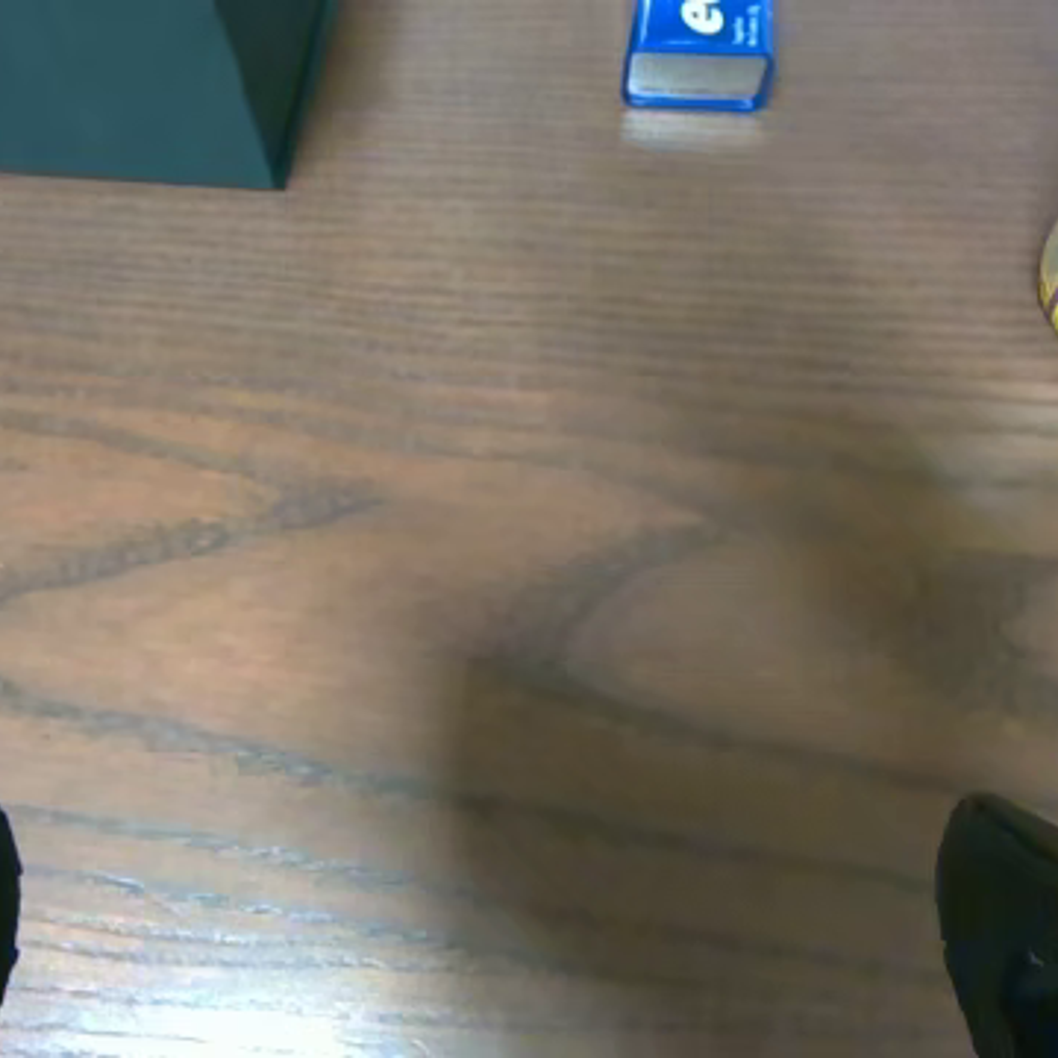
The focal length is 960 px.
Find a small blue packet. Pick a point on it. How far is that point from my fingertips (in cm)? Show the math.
Where the fingertips would meet: at (462, 875), depth ~ 9.5 cm
Small blue packet: at (697, 63), depth ~ 25.1 cm
Ahead = object depth - fingertip depth = 25.1 - 9.5 = 15.6 cm
Right of the fingertips ~ 6.2 cm
Down from the fingertips ~ -15.7 cm
Straight-line distance = sqrt(ahead**2 + right**2 + down**2) = sqrt(15.6**2 + 6.2**2 + (-15.7)**2) = 23.0 cm
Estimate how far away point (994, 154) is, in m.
0.26
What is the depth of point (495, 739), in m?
0.20
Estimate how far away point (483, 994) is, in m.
0.18
